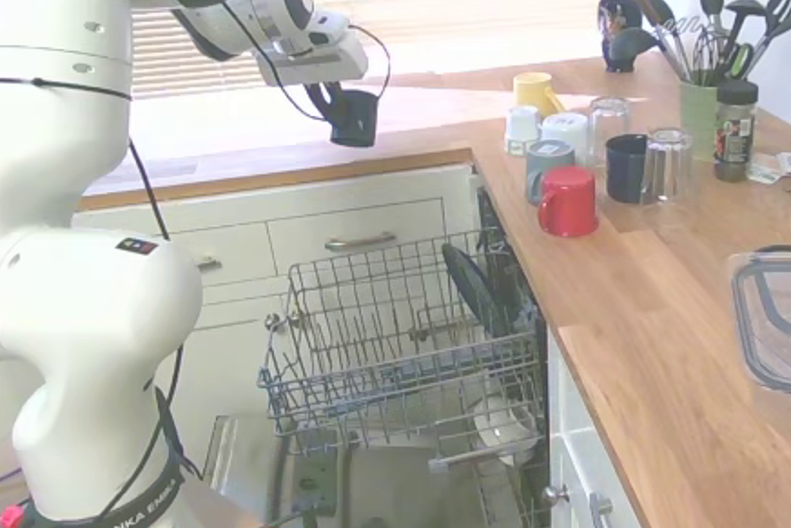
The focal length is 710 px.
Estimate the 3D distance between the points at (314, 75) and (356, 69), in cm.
8.5
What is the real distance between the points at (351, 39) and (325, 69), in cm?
7.3
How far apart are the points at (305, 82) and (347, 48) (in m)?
0.130
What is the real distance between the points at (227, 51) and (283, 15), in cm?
10.5
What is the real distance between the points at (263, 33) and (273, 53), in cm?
17.1
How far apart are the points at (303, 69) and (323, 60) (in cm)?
4.6
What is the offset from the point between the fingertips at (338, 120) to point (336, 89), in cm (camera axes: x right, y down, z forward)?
0.8, -5.1, -5.0
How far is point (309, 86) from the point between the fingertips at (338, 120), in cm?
8.8
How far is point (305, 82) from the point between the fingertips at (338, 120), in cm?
9.7
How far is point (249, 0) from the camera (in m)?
1.030
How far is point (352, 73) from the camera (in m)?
1.203
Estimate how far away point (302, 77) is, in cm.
123.6
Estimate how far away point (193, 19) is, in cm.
95.7
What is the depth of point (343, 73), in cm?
120.8
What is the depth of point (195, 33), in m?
1.002
